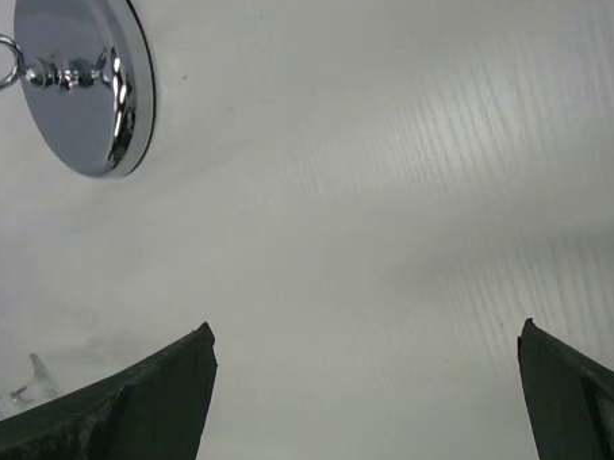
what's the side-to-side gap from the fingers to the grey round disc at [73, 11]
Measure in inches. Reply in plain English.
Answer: Relative to the jaws, the side-to-side position of the grey round disc at [73, 11] is 7.6 inches left.
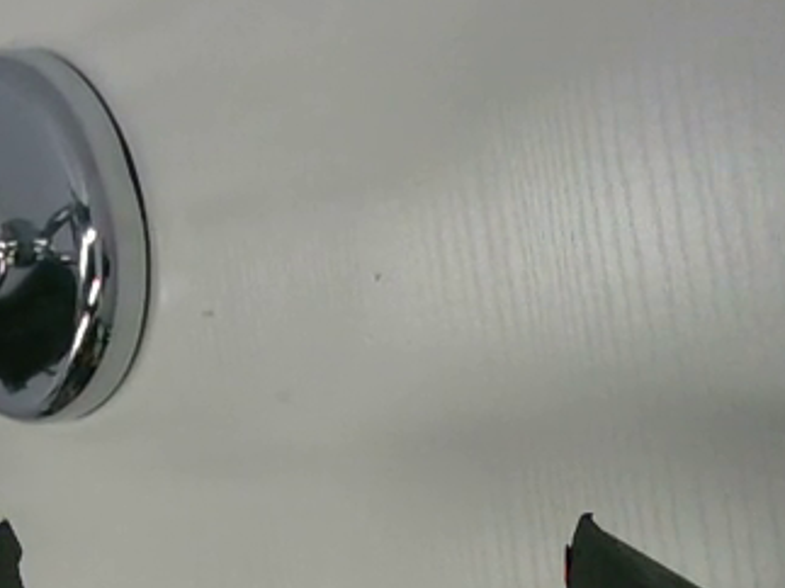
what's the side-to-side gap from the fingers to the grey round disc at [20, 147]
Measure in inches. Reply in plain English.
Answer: Relative to the jaws, the side-to-side position of the grey round disc at [20, 147] is 4.2 inches left.
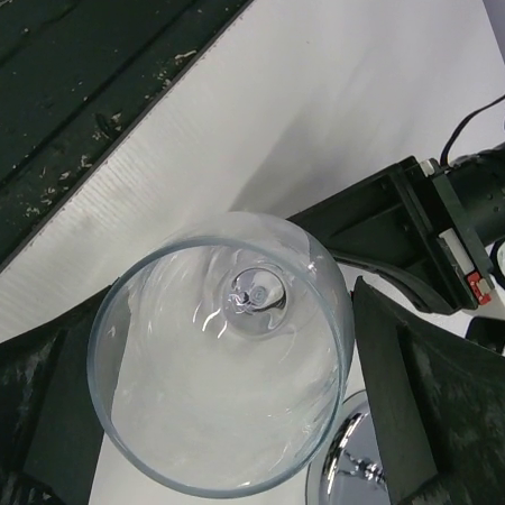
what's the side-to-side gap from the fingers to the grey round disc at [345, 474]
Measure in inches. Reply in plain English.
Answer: Relative to the jaws, the side-to-side position of the grey round disc at [345, 474] is 3.3 inches right.
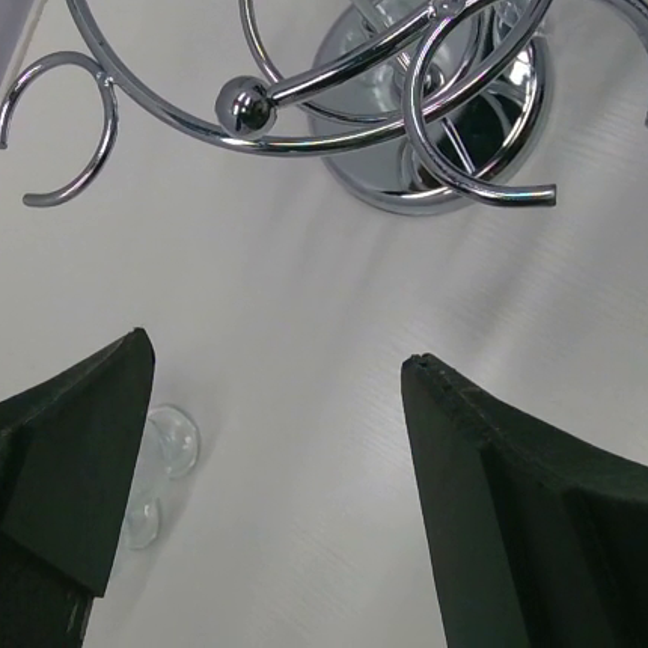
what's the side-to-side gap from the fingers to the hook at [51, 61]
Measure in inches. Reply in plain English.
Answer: Relative to the jaws, the side-to-side position of the hook at [51, 61] is 2.7 inches left.
